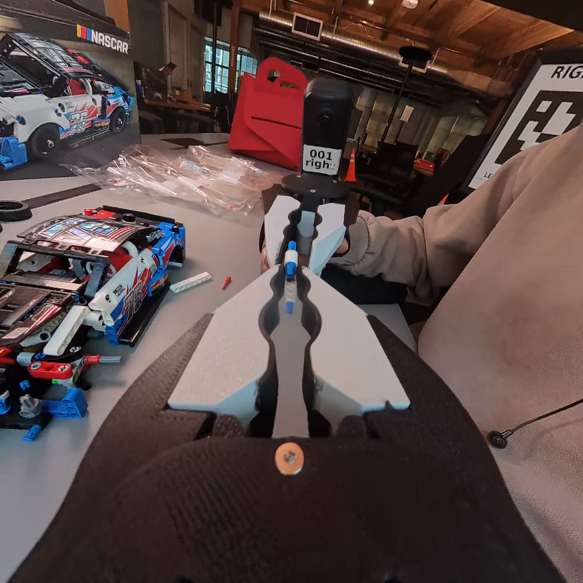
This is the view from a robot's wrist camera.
Q1. I'd like the distance from the camera to the spot at pixel <166, 115>. In meters, please. A rough figure will do. Number only.
A1. 2.02

Q2. I'd like the distance from the camera to the spot at pixel <126, 120>. In meters, please. A rough figure will do. Number only.
A2. 0.55

Q3. I'd like the distance from the camera to the spot at pixel <35, 60>. In meters, please. A rough figure will do. Number only.
A3. 0.40

Q4. I'd like the distance from the camera to the spot at pixel <319, 131>. In meters, please. A rough figure will do. Number only.
A4. 0.23

Q5. I'd like the distance from the camera to the spot at pixel <551, 245>. In meters, please. A rough figure will do. Number only.
A5. 0.21

Q6. I'd like the distance from the camera to the spot at pixel <172, 406>. In meters, please. A rough figure will do. Number only.
A6. 0.06

Q7. Distance, the spot at pixel <551, 245> to the spot at pixel <528, 421> in meters? A rough figure will do. Number only.
A7. 0.15

